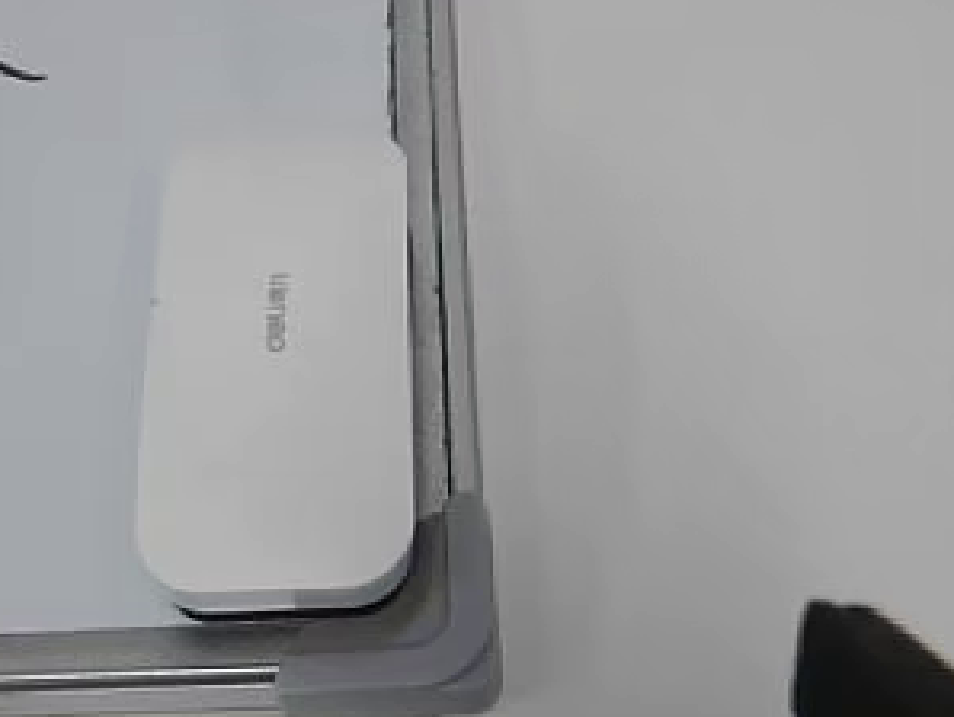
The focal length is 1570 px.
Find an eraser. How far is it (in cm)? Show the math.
Position in the image: (280, 372)
Opposite edges: (145, 376), (411, 376)
Apparent size = 411 - 145 = 266 px
True size ≈ 6.0 cm
Depth = focal length * true size / apparent size = 1570 * 6.0 / 266 = 35.4 cm
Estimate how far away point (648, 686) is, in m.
0.35
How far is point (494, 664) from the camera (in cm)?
34.6
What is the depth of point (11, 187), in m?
0.44
